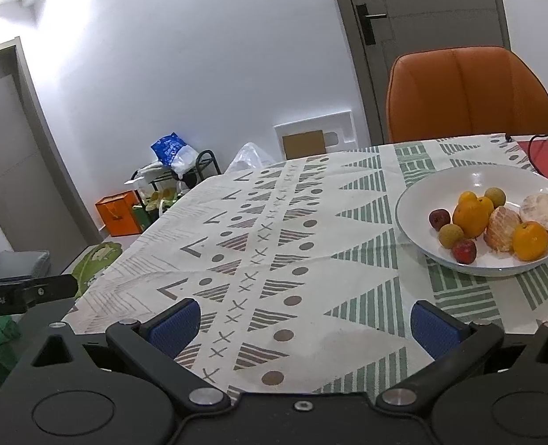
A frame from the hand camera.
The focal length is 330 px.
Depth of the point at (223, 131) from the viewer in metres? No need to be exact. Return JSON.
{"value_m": 2.0}

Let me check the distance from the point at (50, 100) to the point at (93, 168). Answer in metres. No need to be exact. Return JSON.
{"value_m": 0.7}

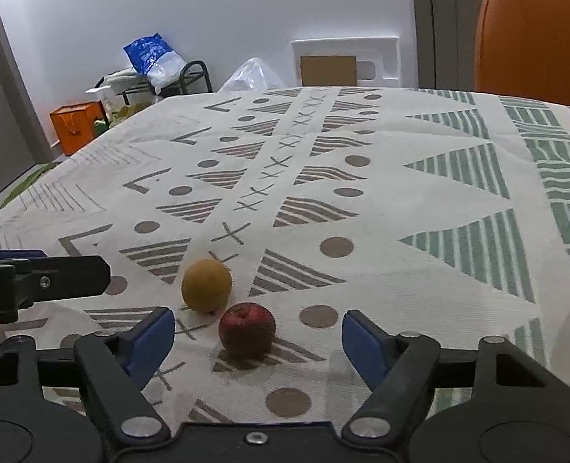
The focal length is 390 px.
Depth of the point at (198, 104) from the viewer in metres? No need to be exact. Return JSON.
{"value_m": 0.5}

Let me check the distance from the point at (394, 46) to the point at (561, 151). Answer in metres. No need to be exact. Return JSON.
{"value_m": 1.3}

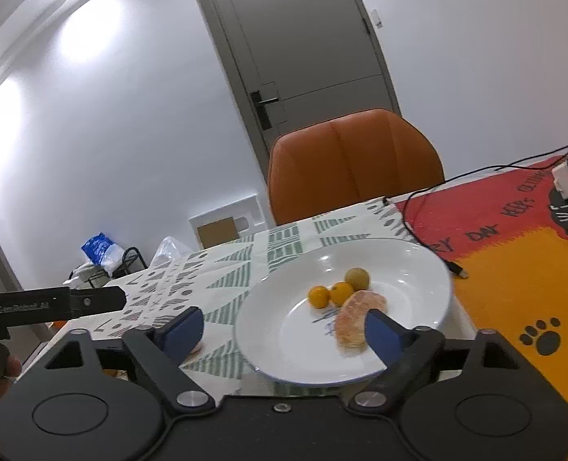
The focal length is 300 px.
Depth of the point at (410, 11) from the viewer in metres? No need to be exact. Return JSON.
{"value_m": 0.9}

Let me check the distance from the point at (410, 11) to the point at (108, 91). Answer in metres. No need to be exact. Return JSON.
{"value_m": 1.8}

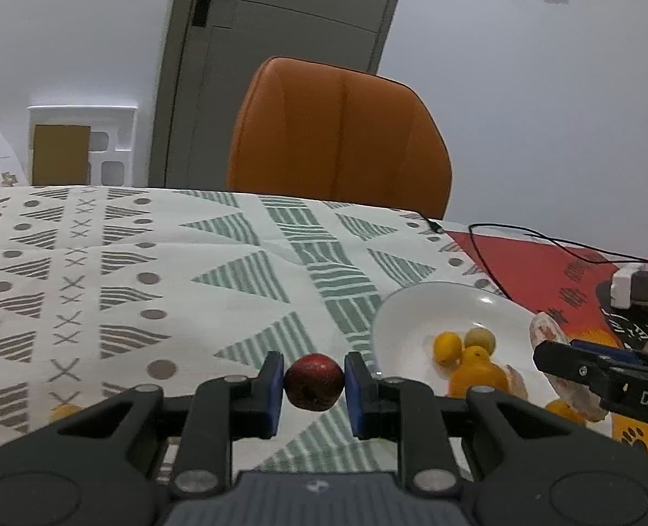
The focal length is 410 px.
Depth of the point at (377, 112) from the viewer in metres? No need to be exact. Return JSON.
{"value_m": 0.8}

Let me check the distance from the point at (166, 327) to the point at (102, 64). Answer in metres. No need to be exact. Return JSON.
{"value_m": 1.4}

